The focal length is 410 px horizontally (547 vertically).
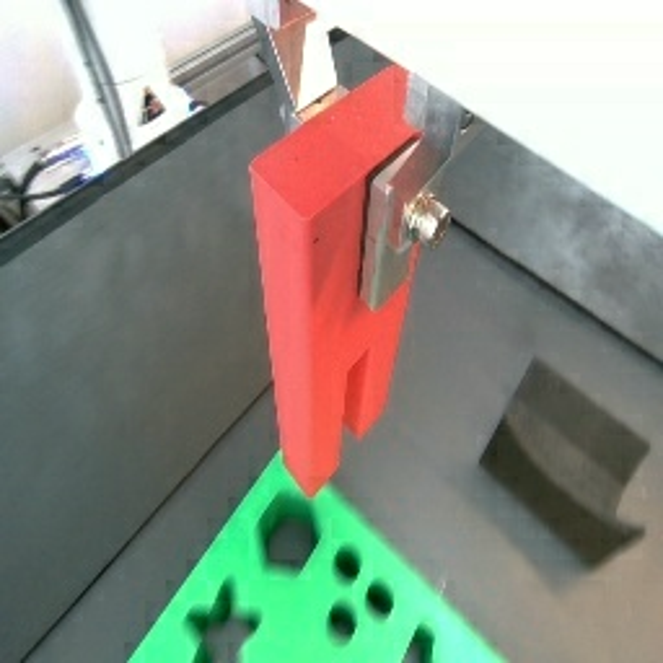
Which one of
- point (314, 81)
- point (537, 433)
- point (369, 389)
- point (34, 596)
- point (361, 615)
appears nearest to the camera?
point (314, 81)

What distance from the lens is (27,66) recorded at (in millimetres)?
729

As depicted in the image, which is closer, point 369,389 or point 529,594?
point 369,389

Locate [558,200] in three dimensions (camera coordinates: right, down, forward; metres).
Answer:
(0.305, -0.130, 0.522)

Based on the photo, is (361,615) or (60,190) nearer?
(361,615)

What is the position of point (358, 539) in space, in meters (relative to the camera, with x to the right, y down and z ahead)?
(0.029, 0.127, 0.333)

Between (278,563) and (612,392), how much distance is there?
0.396 metres

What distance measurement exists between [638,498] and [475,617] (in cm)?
19.8

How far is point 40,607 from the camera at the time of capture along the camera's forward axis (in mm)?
338

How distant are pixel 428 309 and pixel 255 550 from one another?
309 mm

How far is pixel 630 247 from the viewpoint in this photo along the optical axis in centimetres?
48.5

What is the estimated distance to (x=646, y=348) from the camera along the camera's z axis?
0.477 meters

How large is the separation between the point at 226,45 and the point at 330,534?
83.7 cm

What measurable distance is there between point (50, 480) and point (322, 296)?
32.6 cm

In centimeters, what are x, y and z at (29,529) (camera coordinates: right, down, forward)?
(-24.4, 12.2, 33.3)

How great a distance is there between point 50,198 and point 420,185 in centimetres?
61.7

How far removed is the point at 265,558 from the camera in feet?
1.152

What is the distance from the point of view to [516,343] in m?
0.492

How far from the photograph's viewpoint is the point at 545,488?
362 millimetres

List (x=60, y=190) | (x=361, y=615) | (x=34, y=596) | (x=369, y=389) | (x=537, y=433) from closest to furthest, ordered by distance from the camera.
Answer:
1. (x=369, y=389)
2. (x=361, y=615)
3. (x=34, y=596)
4. (x=537, y=433)
5. (x=60, y=190)

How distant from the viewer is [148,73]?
1.676 feet

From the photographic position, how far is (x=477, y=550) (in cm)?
37.9

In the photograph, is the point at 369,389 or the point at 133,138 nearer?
the point at 369,389
